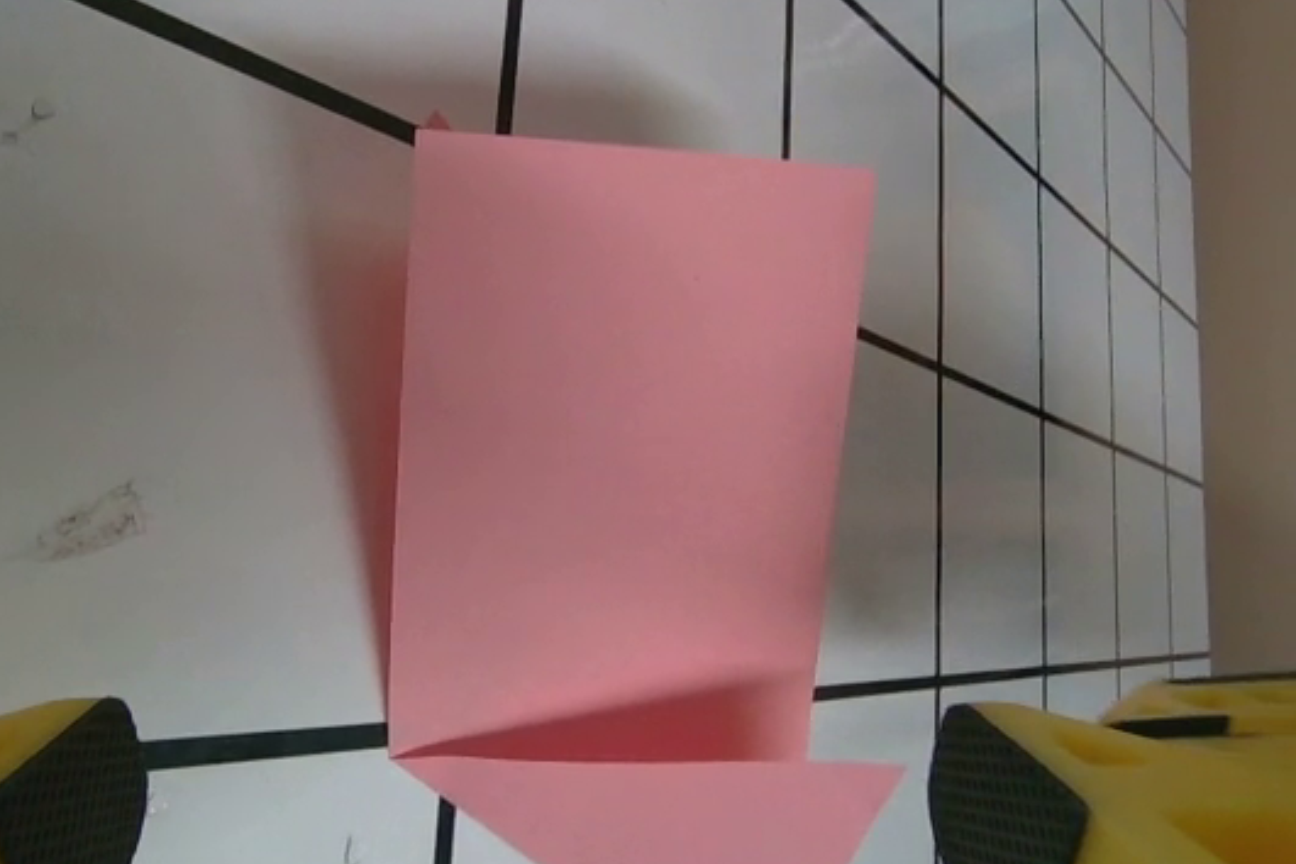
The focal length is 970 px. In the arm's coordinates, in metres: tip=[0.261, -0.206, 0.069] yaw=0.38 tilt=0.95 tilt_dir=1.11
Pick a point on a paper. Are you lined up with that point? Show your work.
Paper: at (633, 316)
Where the gripper would land if lowered vertically: (221, 671)
Gap right in the image ≈ 0.053 m
Gap up in the image ≈ 0.053 m
Image right, in the arm's axes = (cos(yaw), sin(yaw)) = (cos(0.38), sin(0.38)) = (0.929, 0.371)
Image up, in the arm's axes = (-sin(yaw), cos(yaw)) = (-0.371, 0.929)
Move = gap right × image right + gap up × image up = 0.053 × (0.929, 0.371) + 0.053 × (-0.371, 0.929) = (0.030, 0.069) m
New position = tip + move = (0.261, -0.206) + (0.030, 0.069) = (0.291, -0.137) m
Length of the move = √(0.030² + 0.069²) = 0.075 m
Lined up (within 0.02 m)? 0.075 ≥ 0.02, so no
